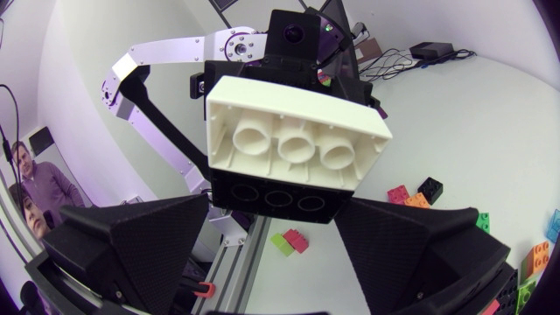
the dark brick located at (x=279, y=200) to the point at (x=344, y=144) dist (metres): 0.042
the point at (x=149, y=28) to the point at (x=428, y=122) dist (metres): 2.120
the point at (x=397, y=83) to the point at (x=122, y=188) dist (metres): 1.696
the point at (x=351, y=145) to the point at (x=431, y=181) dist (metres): 0.266
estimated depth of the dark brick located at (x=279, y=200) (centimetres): 9.1
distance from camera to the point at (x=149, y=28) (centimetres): 136.5
